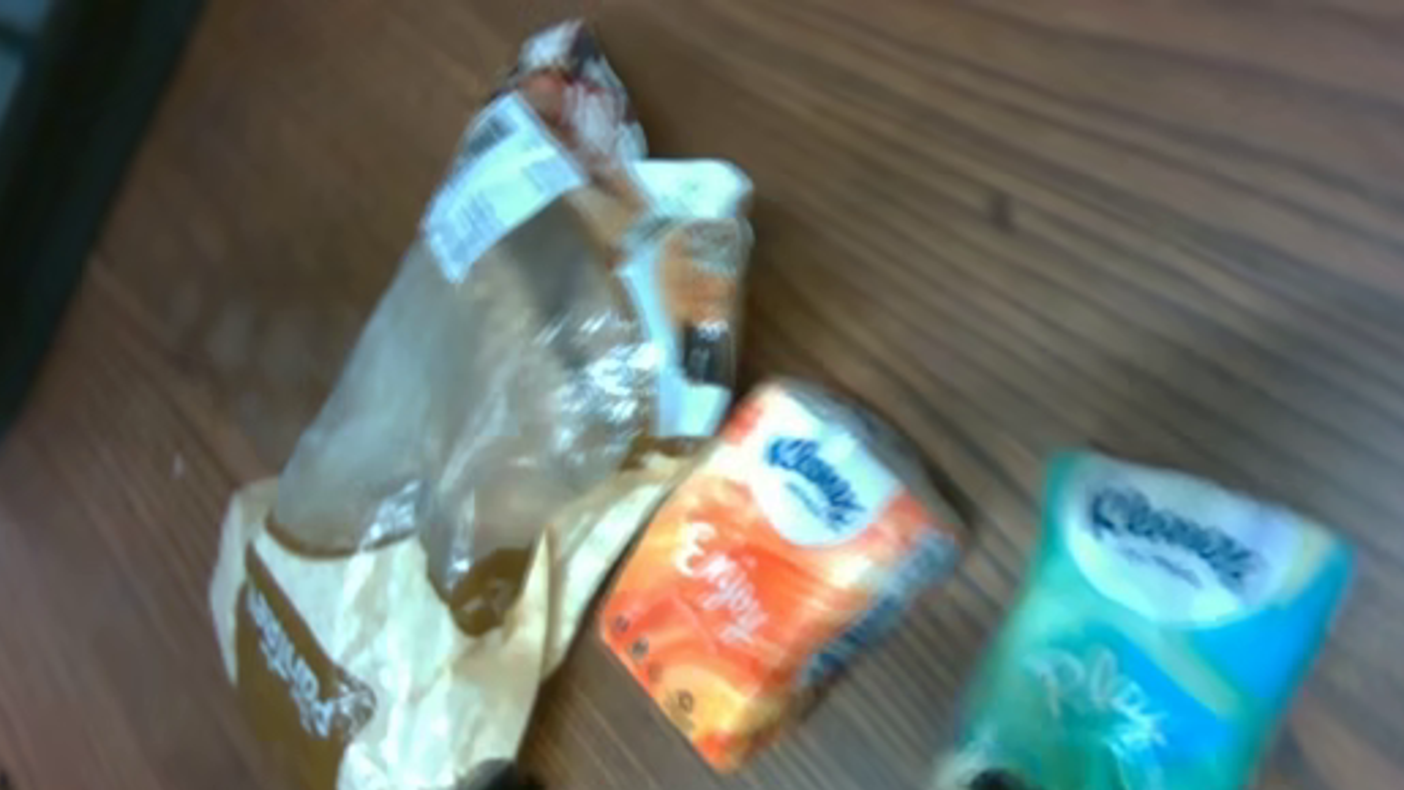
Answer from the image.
Q: How far does the orange pack at (767,570) lie from the point of view of this shot in millimeters? Format: JSON
A: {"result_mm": 186}
Q: The orange pack at (767,570) width in millimeters? Format: JSON
A: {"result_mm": 52}
Q: How long is the orange pack at (767,570) in actual size in millimeters? Format: JSON
A: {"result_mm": 80}
Q: How far is the teal pack at (1149,668) from me, looking through this camera in millimeters? Format: JSON
A: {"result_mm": 152}
